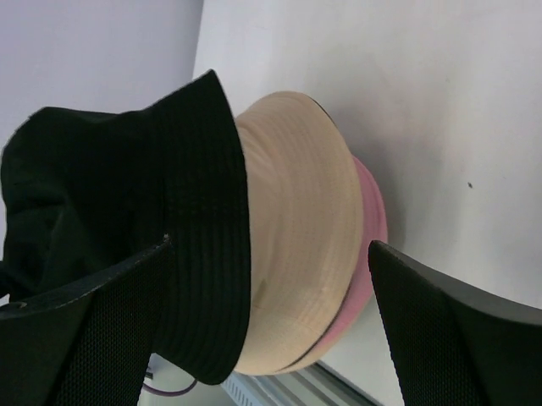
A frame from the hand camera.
Operator: If you average the pixel positions of the cream hat at (306, 203) and the black hat at (175, 154), is the result to the right or left of the black hat at (175, 154)?
Robot: right
Operator: If this photo were printed on thin paper, held up to a light and viewed from the back, on which side would the black hat at (175, 154) be: right or left?
Robot: right
